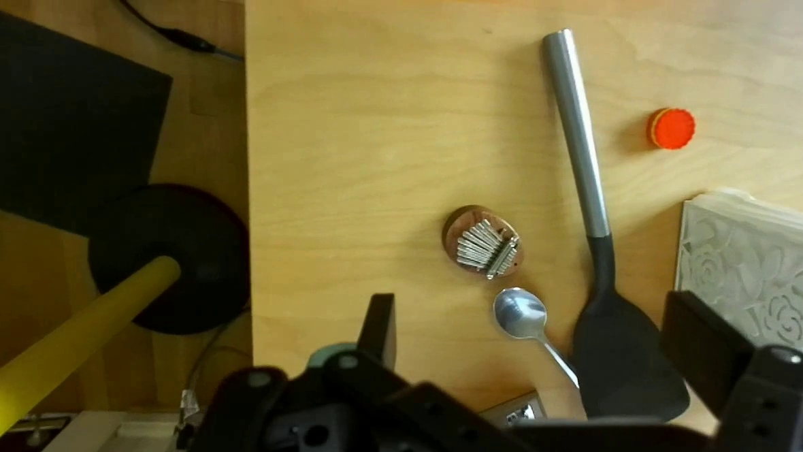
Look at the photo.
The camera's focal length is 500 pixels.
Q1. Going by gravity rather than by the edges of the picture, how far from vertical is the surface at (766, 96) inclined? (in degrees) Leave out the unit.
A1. 90

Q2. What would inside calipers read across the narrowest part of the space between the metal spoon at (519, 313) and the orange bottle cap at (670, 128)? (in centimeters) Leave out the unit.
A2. 15.5

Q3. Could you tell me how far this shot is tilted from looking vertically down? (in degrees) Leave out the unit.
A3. 15

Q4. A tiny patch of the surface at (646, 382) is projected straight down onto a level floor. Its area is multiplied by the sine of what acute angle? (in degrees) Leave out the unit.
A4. 87

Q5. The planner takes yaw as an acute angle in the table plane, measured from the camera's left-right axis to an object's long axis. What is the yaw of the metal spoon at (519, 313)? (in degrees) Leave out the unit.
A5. 48

